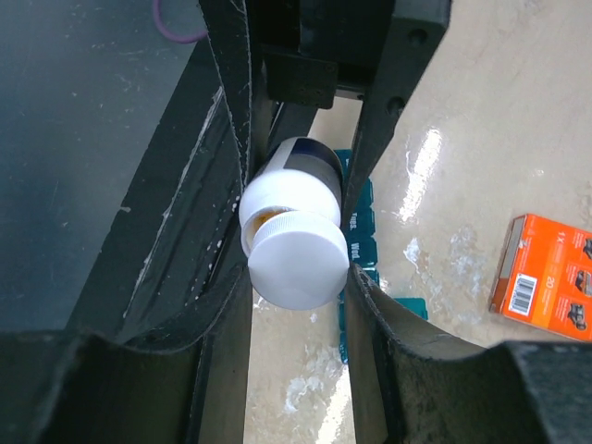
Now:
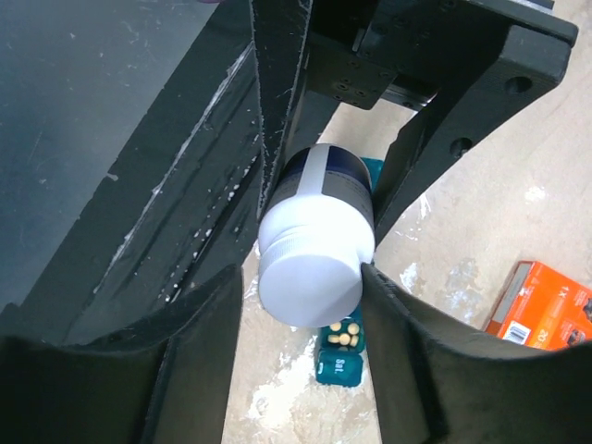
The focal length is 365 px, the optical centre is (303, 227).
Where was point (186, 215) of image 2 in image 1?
[196, 231]
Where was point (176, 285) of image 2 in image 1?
[197, 297]
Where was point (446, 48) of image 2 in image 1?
moved
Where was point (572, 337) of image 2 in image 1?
[578, 278]
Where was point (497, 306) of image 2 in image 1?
[502, 264]
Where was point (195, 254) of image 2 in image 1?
[210, 266]
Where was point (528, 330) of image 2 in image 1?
[535, 279]
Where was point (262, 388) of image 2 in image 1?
[293, 382]
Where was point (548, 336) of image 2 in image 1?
[556, 281]
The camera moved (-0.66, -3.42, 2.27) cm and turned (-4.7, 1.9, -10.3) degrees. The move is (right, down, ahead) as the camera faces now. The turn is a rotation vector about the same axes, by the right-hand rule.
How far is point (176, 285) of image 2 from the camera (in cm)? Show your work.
Same point in image 1: (197, 297)
Lens distortion: small
Without the rotation = (197, 297) rotated by (4.7, -1.9, 10.3) degrees = (177, 246)
Shift in y = 246 - 285 = -39 px
Pixels from centre = 246 - 227 = 19 px
Depth = (focal length * move down - pixels from centre * move ahead) / shift = (365 * (-3.42) - 19 * 2.27) / (-39) = (-1248.3 - 43.13) / (-39) = -1291.43 / (-39) = 33.1 cm
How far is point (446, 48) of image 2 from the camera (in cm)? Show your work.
Same point in image 1: it moved, so can't triangulate
Depth: about 12.8 cm
